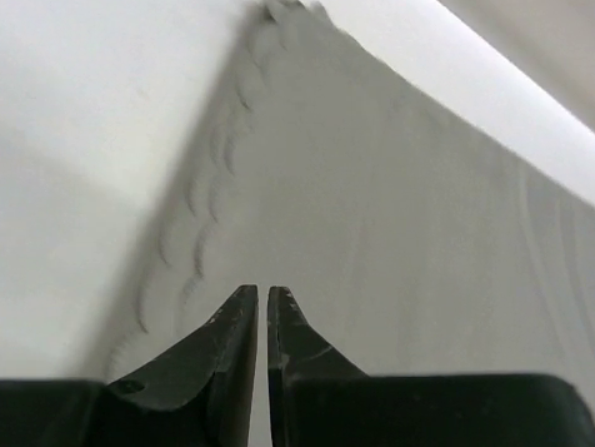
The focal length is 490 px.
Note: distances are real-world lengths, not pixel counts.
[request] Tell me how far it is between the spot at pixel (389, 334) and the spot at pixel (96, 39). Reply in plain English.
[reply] Estimated: 25.8 centimeters.
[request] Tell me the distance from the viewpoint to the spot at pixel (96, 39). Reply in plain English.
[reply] About 29.6 centimeters from the camera.
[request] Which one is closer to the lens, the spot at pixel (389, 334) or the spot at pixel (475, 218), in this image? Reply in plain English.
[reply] The spot at pixel (389, 334) is closer.
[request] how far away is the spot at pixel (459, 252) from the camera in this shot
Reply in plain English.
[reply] Somewhere near 37.3 centimeters.
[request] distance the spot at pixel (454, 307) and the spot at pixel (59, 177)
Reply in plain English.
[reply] roughly 27.1 centimeters
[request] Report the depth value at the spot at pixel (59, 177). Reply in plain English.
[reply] Somewhere near 25.5 centimeters.
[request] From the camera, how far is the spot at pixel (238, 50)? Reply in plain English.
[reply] Looks like 34.8 centimeters.
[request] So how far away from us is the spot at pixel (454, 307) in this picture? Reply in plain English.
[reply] 35.1 centimeters.
